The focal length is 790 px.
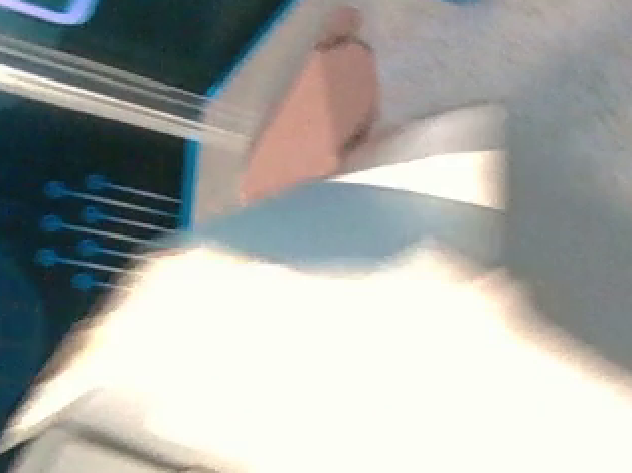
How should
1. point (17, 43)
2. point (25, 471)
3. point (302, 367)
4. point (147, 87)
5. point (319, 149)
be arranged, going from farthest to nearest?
point (147, 87), point (17, 43), point (319, 149), point (25, 471), point (302, 367)

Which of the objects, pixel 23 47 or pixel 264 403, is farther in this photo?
pixel 23 47

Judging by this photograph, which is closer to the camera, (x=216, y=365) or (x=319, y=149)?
(x=216, y=365)

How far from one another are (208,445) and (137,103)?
673 millimetres

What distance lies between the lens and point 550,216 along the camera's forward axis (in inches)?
13.68

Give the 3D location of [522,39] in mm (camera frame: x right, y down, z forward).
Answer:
(101, -96, 394)

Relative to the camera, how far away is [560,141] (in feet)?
1.158

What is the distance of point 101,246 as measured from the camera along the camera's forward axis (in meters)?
0.846

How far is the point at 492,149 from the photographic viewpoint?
397mm

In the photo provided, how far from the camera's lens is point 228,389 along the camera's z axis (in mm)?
244

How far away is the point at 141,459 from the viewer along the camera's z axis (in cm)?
26.8

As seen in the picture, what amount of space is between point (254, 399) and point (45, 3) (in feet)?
2.095

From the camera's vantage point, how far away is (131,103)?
88.1 centimetres

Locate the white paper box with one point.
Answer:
[345, 395]

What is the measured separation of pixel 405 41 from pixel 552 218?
0.639 feet

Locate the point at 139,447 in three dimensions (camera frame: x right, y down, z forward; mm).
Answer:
(-60, 73, 267)

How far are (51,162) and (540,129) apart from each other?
613mm

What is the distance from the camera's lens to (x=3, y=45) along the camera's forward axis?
0.826 metres
